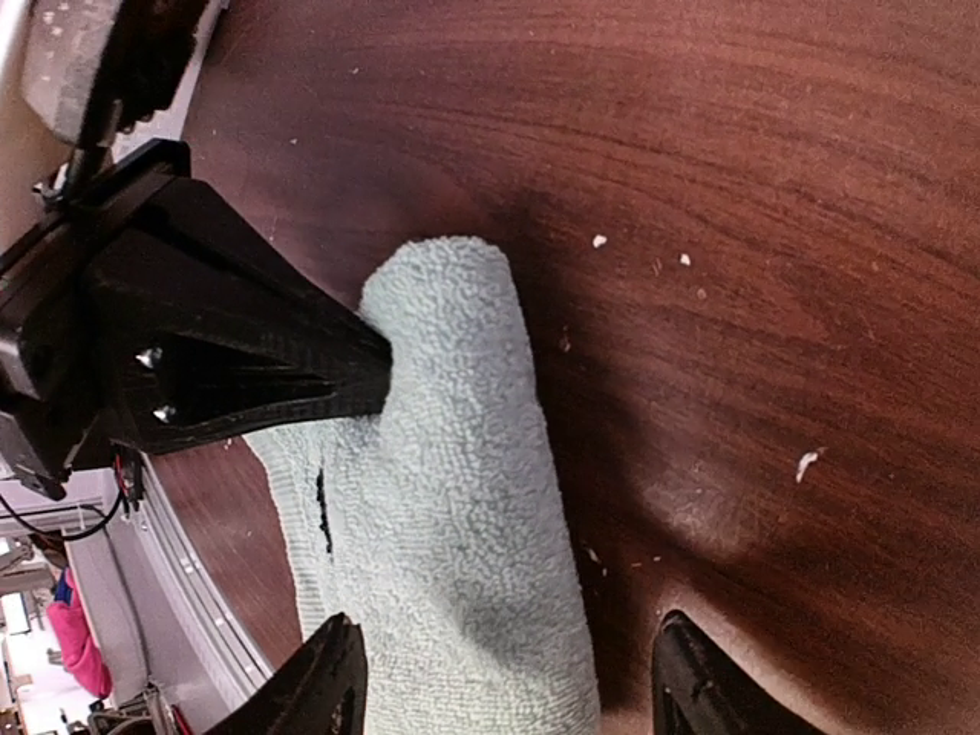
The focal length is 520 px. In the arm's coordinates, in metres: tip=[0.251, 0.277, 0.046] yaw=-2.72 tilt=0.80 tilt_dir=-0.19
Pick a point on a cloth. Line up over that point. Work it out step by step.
Cloth: at (440, 547)
Going straight down, the gripper lands at: (530, 628)
Error right in the image: about -0.019 m
Error up in the image: about 0.015 m
Image right, in the arm's axes = (cos(yaw), sin(yaw)) = (cos(-2.72), sin(-2.72)) = (-0.912, -0.409)
Image up, in the arm's axes = (-sin(yaw), cos(yaw)) = (0.409, -0.912)
Move = error right * image right + error up * image up = -0.019 * (-0.912, -0.409) + 0.015 * (0.409, -0.912) = (0.023, -0.006) m
New position = tip + move = (0.251, 0.277) + (0.023, -0.006) = (0.274, 0.271) m
Length of the move = sqrt(0.023^2 + (-0.006)^2) = 0.024 m
Lined up to begin with (within 0.02 m)? 0.024 >= 0.02, so no
